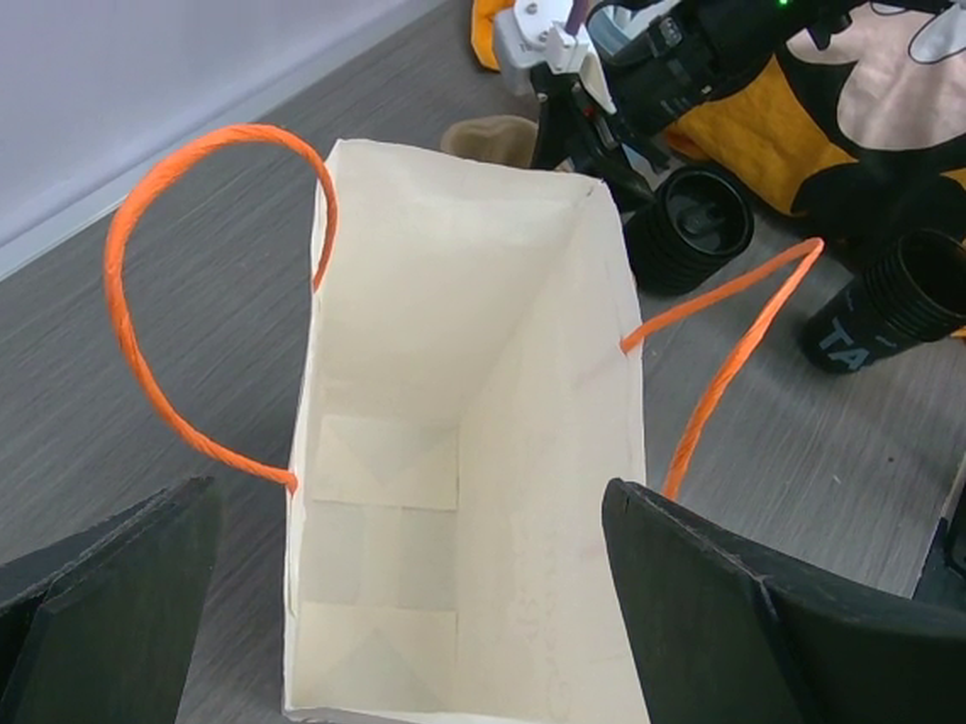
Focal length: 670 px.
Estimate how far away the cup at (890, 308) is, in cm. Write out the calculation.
Real span ≈ 7.3 cm
Endpoints: (861, 274), (921, 343)
Span in pixels = √((921 − 861)² + (343 − 274)²) = 91 px
Depth = focal length × real span / span in pixels = 670 × 7.3 / 91 = 53.7 cm
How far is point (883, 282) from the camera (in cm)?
53.7
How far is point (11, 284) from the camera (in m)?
0.488
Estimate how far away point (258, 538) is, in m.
0.453
